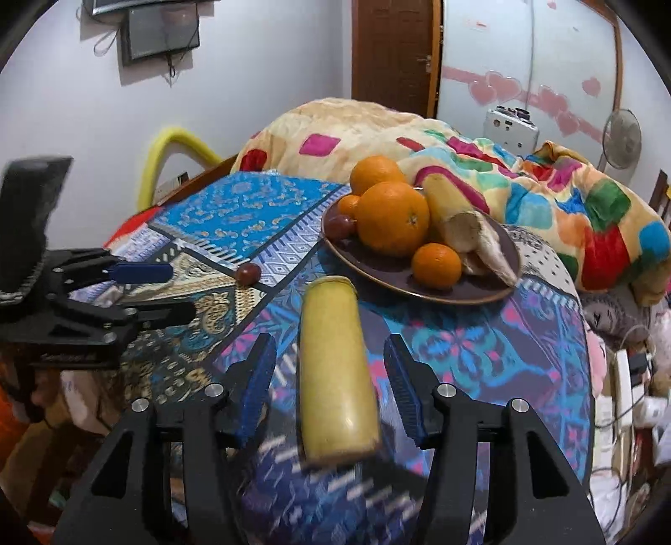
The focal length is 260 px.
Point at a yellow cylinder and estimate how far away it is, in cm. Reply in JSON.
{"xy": [336, 394], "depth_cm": 10.2}
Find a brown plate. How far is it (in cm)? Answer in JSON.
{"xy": [392, 273], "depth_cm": 19.9}
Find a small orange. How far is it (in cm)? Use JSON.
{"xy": [436, 263], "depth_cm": 16.6}
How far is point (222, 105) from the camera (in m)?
1.157
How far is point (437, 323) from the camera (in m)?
0.169
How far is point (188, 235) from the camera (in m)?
0.261
